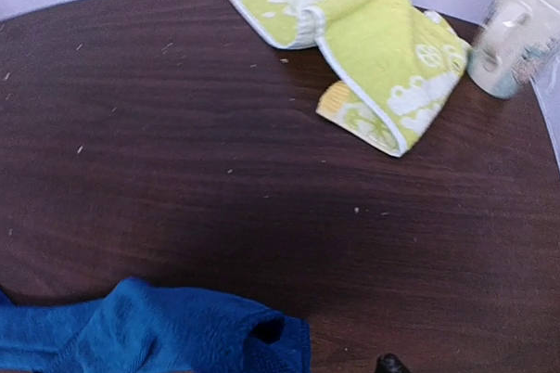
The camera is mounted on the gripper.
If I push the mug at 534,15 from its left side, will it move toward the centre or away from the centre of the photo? away from the centre
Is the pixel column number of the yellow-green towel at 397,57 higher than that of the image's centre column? yes
